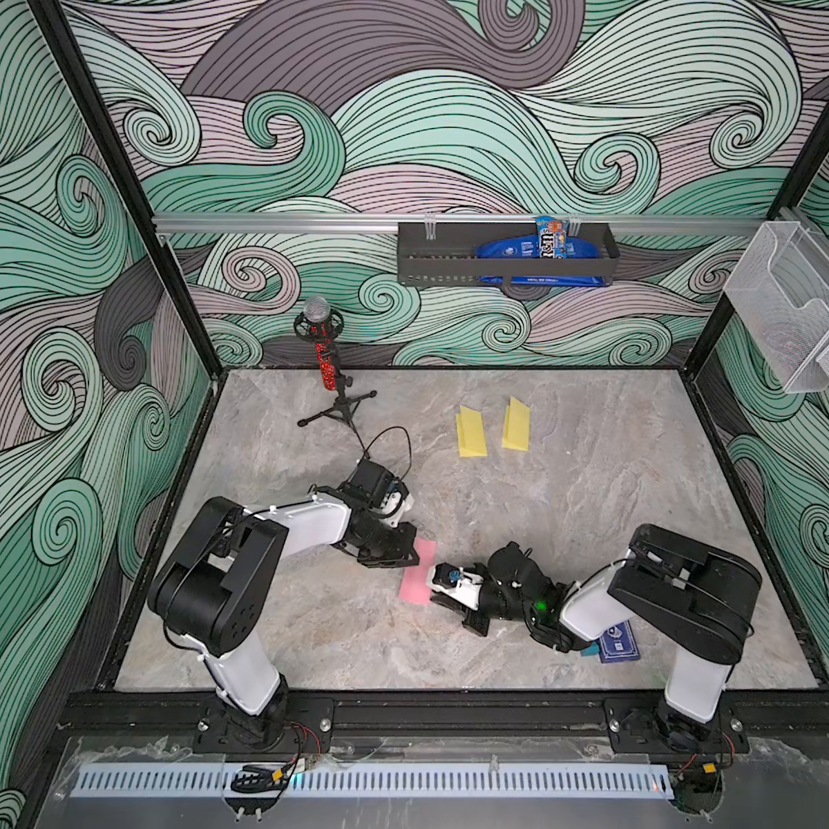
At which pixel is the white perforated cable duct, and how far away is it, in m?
(93, 780), 0.705 m
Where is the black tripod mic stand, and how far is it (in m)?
(325, 325), 0.977 m
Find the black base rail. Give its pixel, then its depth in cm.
(77, 722), 76.0 cm
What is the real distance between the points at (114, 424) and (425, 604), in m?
0.633
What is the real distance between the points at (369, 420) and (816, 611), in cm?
91.8
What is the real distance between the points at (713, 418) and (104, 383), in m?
1.282
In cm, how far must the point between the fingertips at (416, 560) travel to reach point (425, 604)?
8.1
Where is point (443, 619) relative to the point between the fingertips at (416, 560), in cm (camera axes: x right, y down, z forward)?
4.8, 8.1, -6.1
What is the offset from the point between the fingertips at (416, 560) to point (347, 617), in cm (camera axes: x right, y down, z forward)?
-11.6, 8.0, -5.9
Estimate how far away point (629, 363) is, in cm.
127.9
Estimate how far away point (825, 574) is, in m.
0.864
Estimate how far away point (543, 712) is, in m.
0.767
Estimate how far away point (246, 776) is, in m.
0.735
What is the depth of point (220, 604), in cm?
46.7
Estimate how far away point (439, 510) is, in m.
0.988
